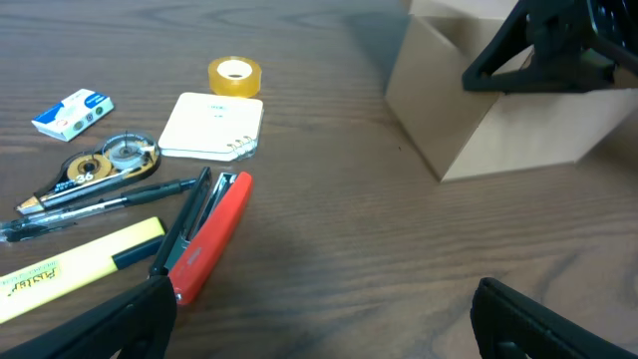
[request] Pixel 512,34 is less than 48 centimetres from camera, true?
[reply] yes
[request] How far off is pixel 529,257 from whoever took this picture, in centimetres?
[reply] roughly 27.0 centimetres
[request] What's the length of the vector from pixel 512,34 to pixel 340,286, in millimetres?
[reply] roughly 209 millimetres
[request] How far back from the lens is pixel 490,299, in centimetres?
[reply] roughly 8.5 centimetres
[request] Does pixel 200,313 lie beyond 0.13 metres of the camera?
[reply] yes
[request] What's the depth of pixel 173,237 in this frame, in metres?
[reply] roughly 0.210 metres
